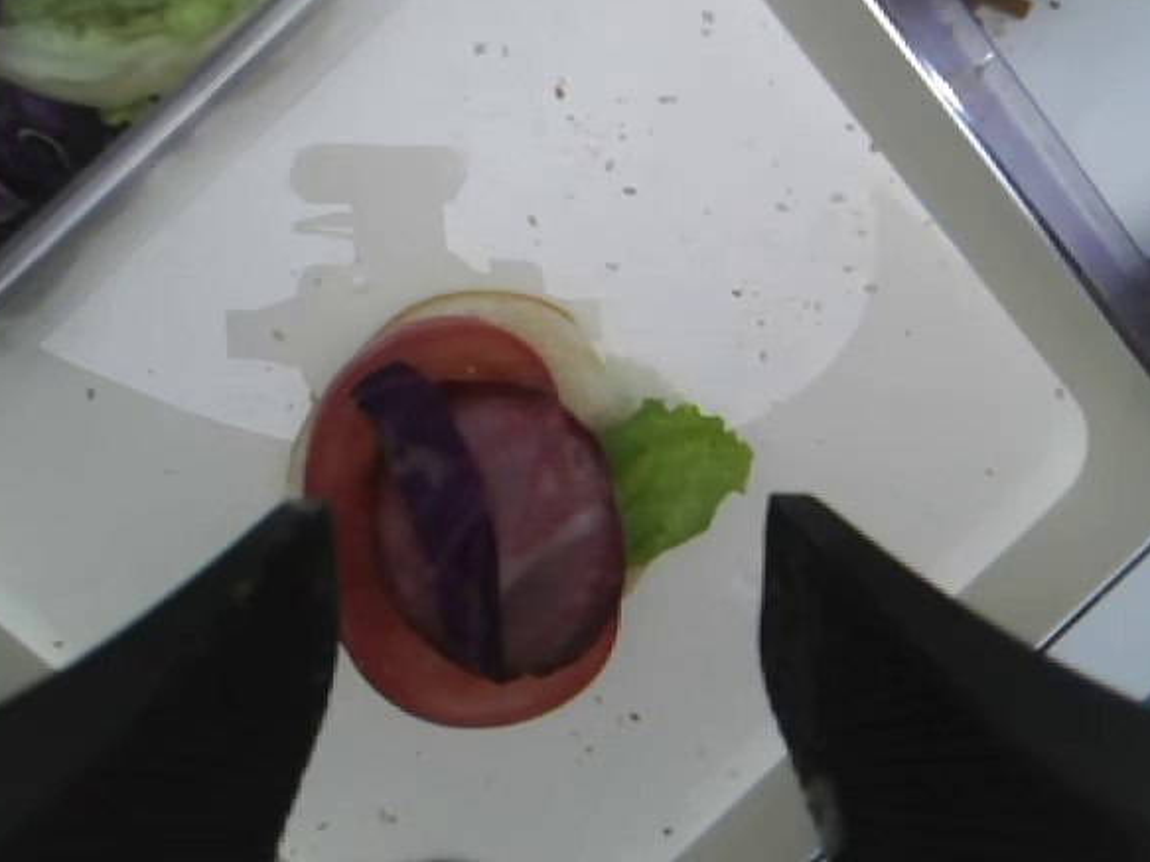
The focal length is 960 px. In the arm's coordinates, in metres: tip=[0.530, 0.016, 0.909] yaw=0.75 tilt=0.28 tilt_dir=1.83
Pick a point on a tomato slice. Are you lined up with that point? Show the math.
Tomato slice: pixel (456, 348)
Where the gripper would land: (493, 425)
Gap right in the picture ≈ -0.007 m
Gap up in the picture ≈ 0.015 m
Picture right, in the arm's axes = (cos(yaw), sin(yaw)) = (cos(0.75), sin(0.75)) = (0.732, 0.682)
Picture up, in the arm's axes = (-sin(yaw), cos(yaw)) = (-0.682, 0.732)
Move = gap right × picture right + gap up × picture up = -0.007 × (0.732, 0.682) + 0.015 × (-0.682, 0.732) = (-0.015, 0.006) m
New position = tip + move = (0.530, 0.016) + (-0.015, 0.006) = (0.515, 0.022) m
Distance to move = √((-0.015)² + 0.006²) = 0.016 m
Lined up (within 0.02 m)? 0.016 < 0.02, so yes
